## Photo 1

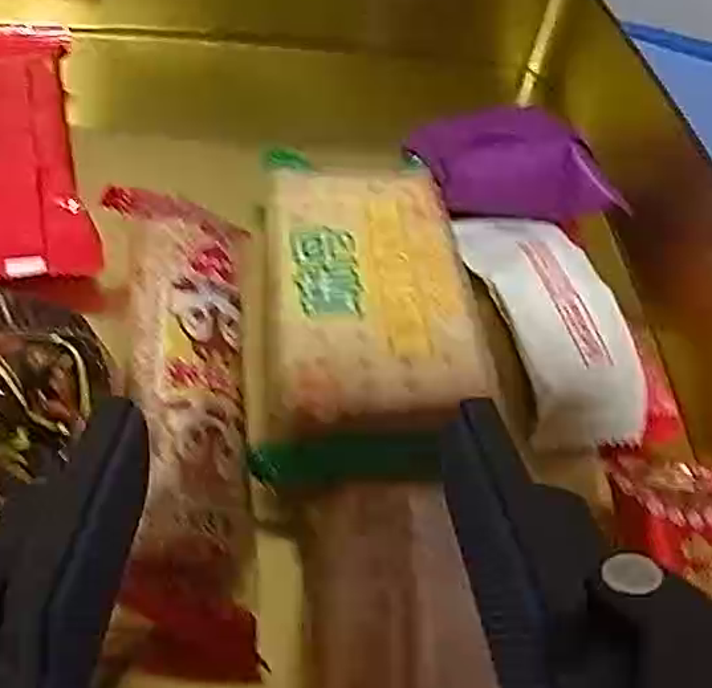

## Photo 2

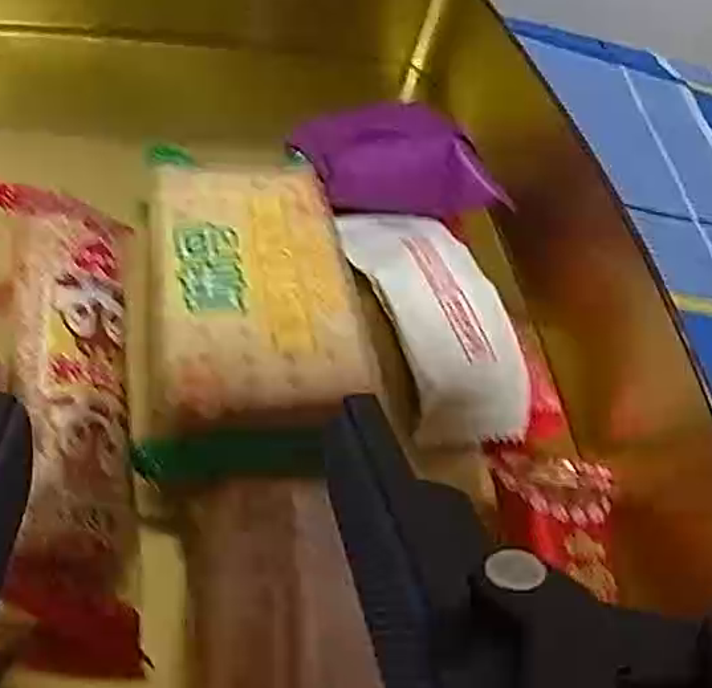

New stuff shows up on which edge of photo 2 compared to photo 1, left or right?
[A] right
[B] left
A
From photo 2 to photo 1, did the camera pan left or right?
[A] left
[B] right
A
